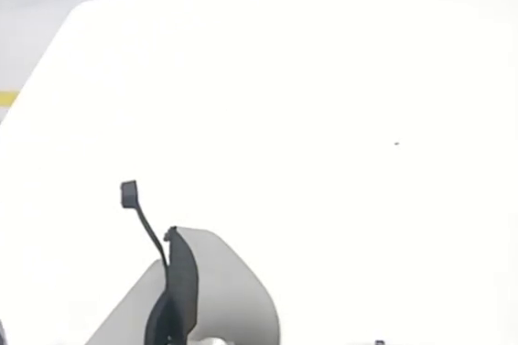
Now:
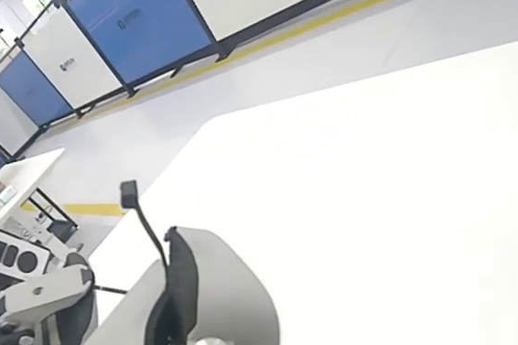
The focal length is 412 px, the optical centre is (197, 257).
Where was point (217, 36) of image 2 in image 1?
out of view
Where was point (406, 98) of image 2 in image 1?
[269, 11]
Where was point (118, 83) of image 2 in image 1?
out of view
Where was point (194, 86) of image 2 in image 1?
out of view
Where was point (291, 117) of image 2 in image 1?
[161, 21]
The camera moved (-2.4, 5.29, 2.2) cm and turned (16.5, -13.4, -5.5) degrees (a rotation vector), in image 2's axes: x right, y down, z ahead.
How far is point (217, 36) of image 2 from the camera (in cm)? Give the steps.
Match in image 1: out of view, so can't triangulate
Depth by eye ≈ 288.4 cm
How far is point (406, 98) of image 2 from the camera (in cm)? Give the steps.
Match in image 1: (269, 11)
Lens distortion: small
Without the rotation = (269, 11) rotated by (-16.5, 13.4, 5.5) degrees = (377, 152)
Shift in y = 152 − 98 = 54 px
Pixels from centre = 152 − 257 = -105 px
Depth = (focal length × move down − pixels from centre × move ahead) ÷ shift = (412 × 5.29 − (-105) × 2.2) ÷ 54 = (2179.48 − (-231)) ÷ 54 = 2410.48 ÷ 54 = 44.6 cm
